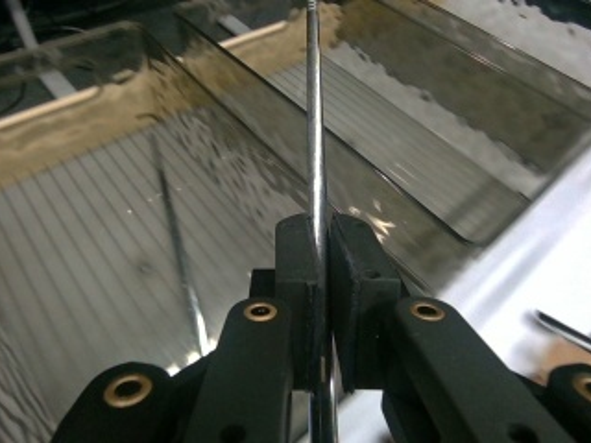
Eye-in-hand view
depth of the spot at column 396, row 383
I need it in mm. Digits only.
72

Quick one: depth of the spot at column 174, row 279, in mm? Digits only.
238

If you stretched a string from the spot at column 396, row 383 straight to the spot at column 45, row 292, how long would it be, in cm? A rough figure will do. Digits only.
22

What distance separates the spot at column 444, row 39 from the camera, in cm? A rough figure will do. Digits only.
33

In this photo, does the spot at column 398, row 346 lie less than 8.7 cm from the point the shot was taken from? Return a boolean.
true

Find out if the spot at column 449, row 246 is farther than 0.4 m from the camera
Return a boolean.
false

